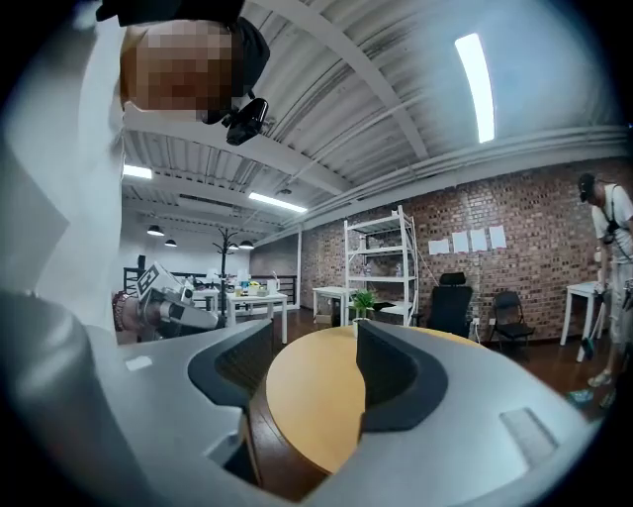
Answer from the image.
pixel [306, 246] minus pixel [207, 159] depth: 7.8 feet
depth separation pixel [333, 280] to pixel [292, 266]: 4.7 feet
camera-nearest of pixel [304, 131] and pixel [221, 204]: Pixel [304, 131]
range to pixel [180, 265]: 13.2 feet
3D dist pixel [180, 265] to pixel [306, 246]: 14.3 feet
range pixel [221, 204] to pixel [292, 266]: 9.4 feet
